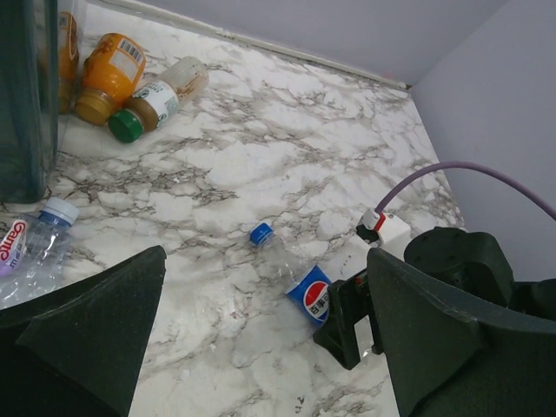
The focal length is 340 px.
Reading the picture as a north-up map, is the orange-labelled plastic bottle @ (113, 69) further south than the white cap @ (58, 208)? No.
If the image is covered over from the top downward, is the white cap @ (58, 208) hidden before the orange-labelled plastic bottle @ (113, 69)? No.
